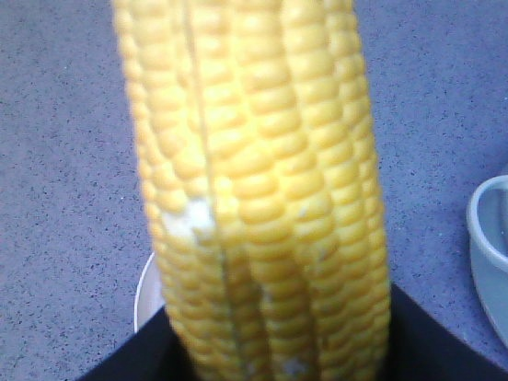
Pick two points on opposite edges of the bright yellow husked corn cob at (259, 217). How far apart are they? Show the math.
Actual span ~ 4.3 cm
Opposite edges: (151, 233), (380, 200)
Span in pixels = sqrt((380 - 151)**2 + (233 - 200)**2) = 231 px
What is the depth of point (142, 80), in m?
0.076
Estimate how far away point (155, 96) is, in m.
0.075
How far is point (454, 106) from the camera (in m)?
0.491
